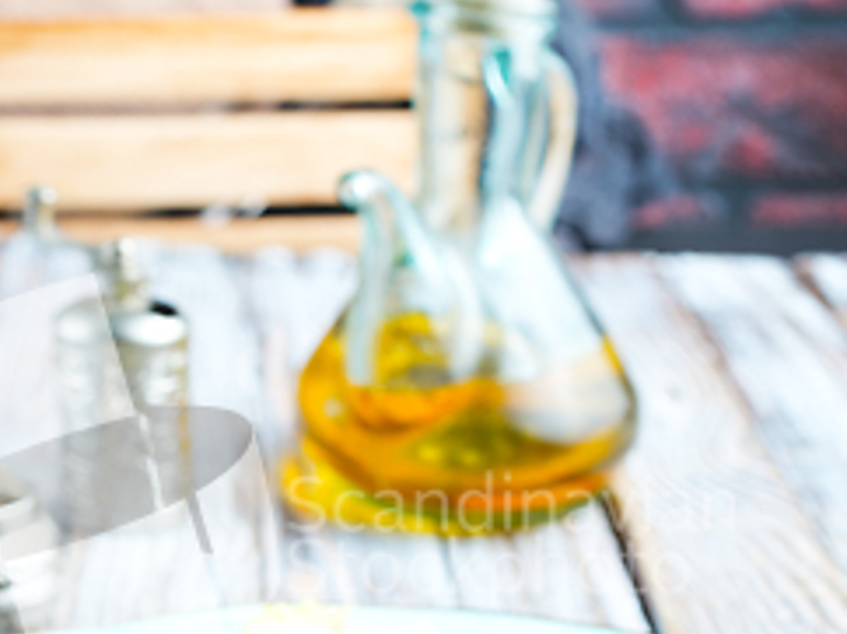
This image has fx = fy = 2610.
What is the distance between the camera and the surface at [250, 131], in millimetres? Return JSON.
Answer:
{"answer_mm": 1300}
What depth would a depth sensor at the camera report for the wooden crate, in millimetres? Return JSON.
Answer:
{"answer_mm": 1301}
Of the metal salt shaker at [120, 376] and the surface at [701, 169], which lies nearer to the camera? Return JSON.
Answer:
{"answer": "metal salt shaker at [120, 376]"}
